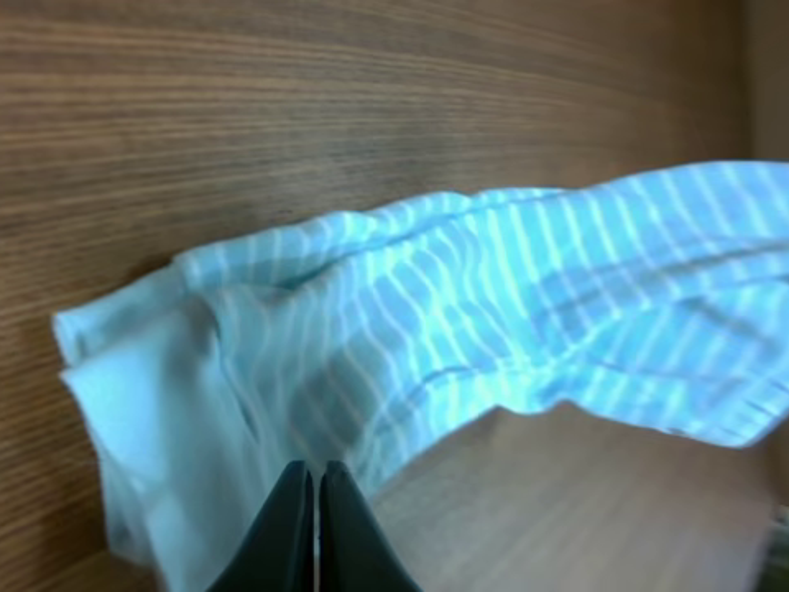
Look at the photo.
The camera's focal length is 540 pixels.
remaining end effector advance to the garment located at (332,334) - 7.2 cm
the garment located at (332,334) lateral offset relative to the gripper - 0.4 cm right
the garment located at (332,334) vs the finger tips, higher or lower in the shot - higher
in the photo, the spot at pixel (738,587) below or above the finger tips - below
